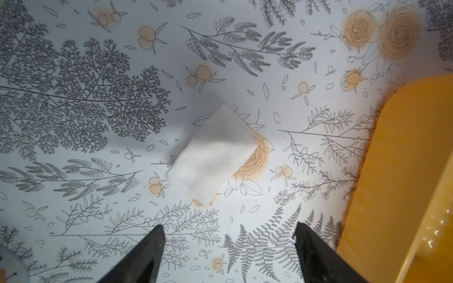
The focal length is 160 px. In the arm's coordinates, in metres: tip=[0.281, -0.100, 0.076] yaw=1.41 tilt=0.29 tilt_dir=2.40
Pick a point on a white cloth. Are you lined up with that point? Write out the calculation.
White cloth: pixel (213, 157)
Going straight down, the gripper lands at: (219, 183)
Gap right in the image ≈ -0.005 m
Gap up in the image ≈ 0.025 m
Image right, in the arm's axes = (cos(yaw), sin(yaw)) = (cos(1.41), sin(1.41)) = (0.160, 0.987)
Image up, in the arm's axes = (-sin(yaw), cos(yaw)) = (-0.987, 0.160)
Move = gap right * image right + gap up * image up = -0.005 * (0.160, 0.987) + 0.025 * (-0.987, 0.160) = (-0.025, -0.001) m
New position = tip + move = (0.281, -0.100) + (-0.025, -0.001) = (0.256, -0.101) m
Length of the move = sqrt((-0.025)^2 + (-0.001)^2) = 0.025 m
Lined up (within 0.02 m)? 0.025 >= 0.02, so no
